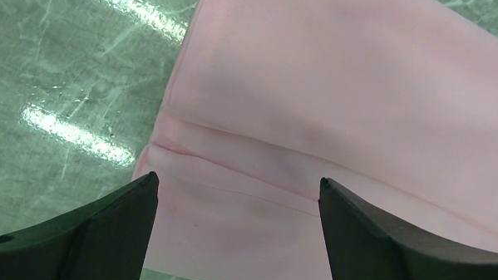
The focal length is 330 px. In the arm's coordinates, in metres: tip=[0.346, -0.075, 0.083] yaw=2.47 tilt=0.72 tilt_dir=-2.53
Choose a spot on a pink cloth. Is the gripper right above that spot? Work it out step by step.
Pink cloth: at (319, 68)
Spot straight below the gripper: (216, 151)
Error right in the image ≈ 0.070 m
Error up in the image ≈ 0.055 m
Image right, in the arm's axes = (cos(yaw), sin(yaw)) = (cos(2.47), sin(2.47)) = (-0.783, 0.622)
Image up, in the arm's axes = (-sin(yaw), cos(yaw)) = (-0.622, -0.783)
Move = error right · image right + error up · image up = 0.070 · (-0.783, 0.622) + 0.055 · (-0.622, -0.783) = (-0.089, 0.000) m
New position = tip + move = (0.346, -0.075) + (-0.089, 0.000) = (0.257, -0.075) m
Length of the move = √((-0.089)² + 0.000²) = 0.089 m
Lined up (within 0.02 m)? 0.089 ≥ 0.02, so no
